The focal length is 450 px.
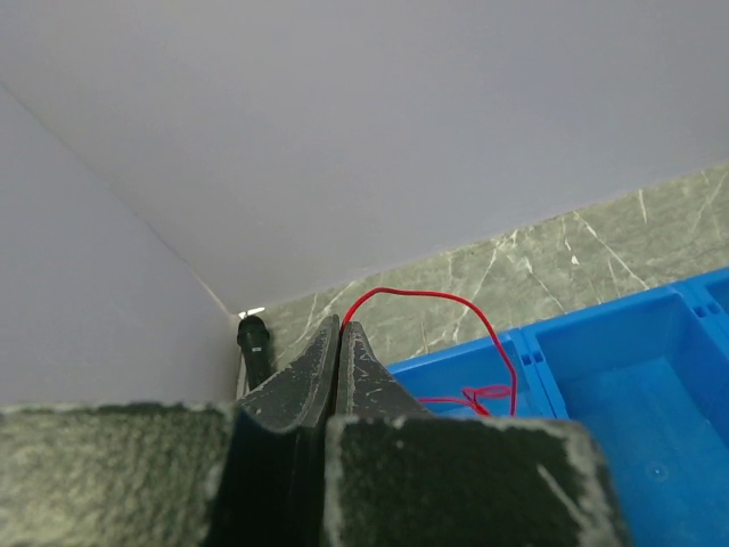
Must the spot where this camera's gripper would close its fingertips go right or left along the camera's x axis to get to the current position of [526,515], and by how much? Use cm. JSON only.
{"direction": "right", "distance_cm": 1.7}

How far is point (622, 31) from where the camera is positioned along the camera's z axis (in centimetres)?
48.3

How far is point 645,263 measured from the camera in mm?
556

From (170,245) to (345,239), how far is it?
0.876ft

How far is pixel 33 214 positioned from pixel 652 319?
64.6cm

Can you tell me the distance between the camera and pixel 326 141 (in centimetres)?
56.4

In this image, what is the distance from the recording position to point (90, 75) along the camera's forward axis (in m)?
0.493

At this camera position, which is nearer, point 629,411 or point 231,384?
point 629,411

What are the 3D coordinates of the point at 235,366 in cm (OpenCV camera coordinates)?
(-21.2, 14.9, 73.8)

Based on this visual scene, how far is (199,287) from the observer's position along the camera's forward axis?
0.724m

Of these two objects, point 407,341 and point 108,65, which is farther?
point 407,341

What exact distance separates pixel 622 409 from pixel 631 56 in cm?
39.3

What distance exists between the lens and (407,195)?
2.056 feet

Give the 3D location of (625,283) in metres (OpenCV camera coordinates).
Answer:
(0.326, 0.008, 0.549)

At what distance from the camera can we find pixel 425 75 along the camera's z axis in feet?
1.672

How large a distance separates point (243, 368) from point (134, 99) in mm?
422

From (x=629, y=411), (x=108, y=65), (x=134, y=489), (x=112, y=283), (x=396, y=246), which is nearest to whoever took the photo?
(x=134, y=489)

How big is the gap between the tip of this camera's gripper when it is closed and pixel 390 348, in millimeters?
480

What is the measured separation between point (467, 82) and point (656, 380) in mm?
387

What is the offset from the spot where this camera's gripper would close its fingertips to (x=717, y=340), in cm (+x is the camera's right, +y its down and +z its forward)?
(30.0, 3.5, 21.7)

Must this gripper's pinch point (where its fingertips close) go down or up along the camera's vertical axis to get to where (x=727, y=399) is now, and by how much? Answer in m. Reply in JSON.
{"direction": "down", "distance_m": 0.088}

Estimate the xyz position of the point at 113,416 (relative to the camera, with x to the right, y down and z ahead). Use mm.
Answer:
(-19, 11, 34)

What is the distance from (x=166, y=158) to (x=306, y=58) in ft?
0.740

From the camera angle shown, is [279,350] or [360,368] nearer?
[360,368]

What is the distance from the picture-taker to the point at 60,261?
49.0 centimetres

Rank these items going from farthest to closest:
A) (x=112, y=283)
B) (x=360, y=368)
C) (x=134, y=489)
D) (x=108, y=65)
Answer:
(x=112, y=283) > (x=108, y=65) > (x=360, y=368) > (x=134, y=489)

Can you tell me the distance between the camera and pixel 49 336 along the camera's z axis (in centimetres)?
44.7
